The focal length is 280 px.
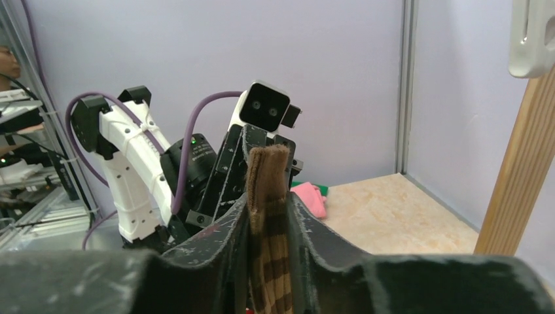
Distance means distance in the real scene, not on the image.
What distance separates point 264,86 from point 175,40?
58.7 centimetres

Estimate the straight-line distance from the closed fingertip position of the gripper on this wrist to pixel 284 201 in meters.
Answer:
0.021

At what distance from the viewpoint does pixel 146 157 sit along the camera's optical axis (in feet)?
1.210

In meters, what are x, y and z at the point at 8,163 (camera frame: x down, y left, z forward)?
(0.019, 1.202, 1.247)

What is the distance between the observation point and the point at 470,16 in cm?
62.5

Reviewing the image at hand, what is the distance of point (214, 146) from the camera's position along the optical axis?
870mm

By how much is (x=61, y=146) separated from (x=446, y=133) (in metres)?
1.063

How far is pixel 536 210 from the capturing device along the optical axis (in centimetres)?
55.1

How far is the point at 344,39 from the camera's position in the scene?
0.807 metres

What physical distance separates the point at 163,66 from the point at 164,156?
53.9cm

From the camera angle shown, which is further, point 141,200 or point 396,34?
point 396,34

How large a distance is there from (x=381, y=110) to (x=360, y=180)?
9.92 inches

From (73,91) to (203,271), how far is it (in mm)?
911

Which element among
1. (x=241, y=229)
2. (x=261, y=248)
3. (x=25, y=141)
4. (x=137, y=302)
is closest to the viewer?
(x=137, y=302)

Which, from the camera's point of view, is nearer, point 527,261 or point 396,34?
point 527,261

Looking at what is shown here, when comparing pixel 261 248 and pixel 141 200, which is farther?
pixel 141 200

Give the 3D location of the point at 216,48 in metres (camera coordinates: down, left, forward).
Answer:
(-0.298, 0.167, 0.764)

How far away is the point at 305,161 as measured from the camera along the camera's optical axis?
943mm

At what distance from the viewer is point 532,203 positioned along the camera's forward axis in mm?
359

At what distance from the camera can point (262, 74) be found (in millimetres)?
811

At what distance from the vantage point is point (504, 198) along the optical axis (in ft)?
1.180

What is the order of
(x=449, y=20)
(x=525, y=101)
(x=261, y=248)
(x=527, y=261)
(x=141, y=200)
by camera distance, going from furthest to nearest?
(x=449, y=20), (x=527, y=261), (x=141, y=200), (x=525, y=101), (x=261, y=248)

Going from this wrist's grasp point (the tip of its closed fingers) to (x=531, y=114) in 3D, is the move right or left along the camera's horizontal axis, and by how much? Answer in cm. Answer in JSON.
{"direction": "right", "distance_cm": 29.0}

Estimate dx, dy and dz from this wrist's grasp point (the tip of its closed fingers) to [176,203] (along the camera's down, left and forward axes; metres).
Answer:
(0.030, 0.111, 0.171)

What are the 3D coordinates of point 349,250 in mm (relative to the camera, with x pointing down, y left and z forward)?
(25, -19, 76)

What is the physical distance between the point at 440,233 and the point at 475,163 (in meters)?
0.188

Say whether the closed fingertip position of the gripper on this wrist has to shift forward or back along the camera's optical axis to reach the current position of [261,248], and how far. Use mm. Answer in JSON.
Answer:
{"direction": "back", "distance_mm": 25}
